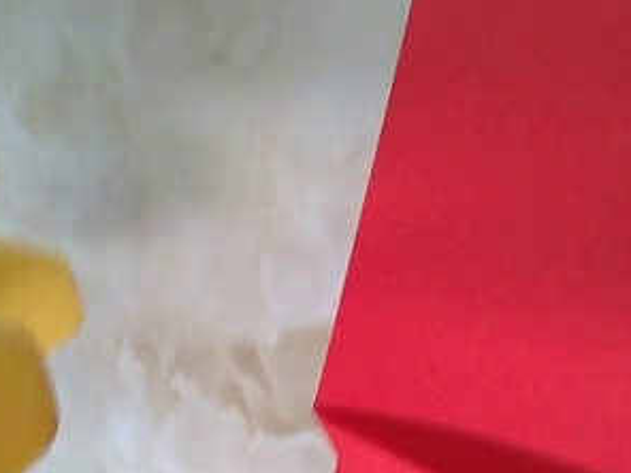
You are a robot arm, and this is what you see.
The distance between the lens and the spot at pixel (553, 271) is 146 mm.
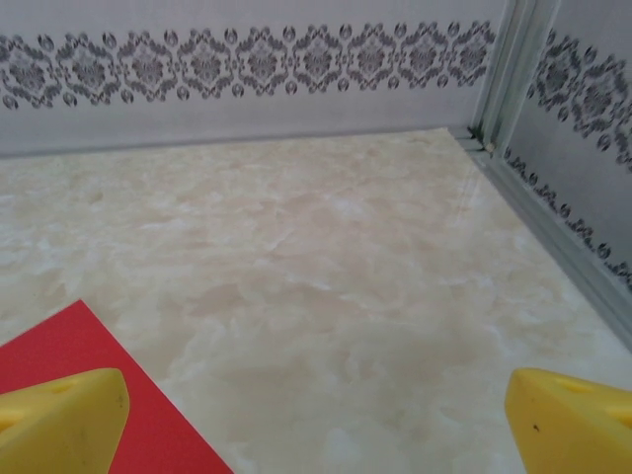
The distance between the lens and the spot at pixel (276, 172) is 369 mm.
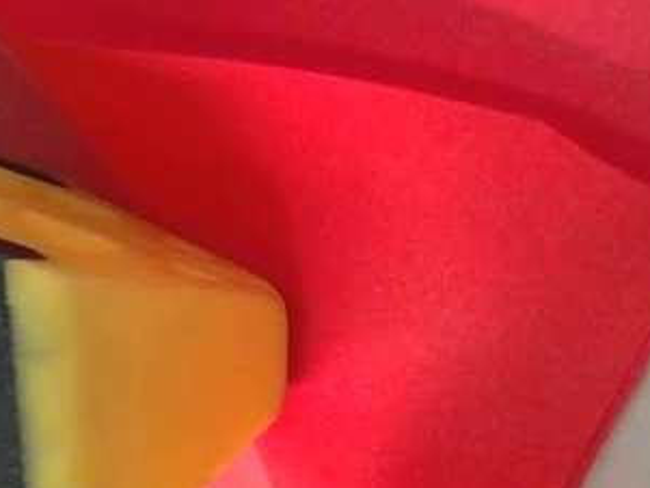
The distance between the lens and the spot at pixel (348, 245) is 97 mm.
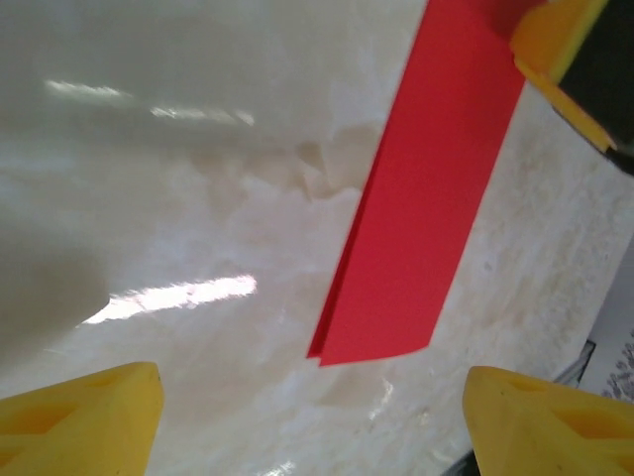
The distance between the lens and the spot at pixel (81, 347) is 108 mm.
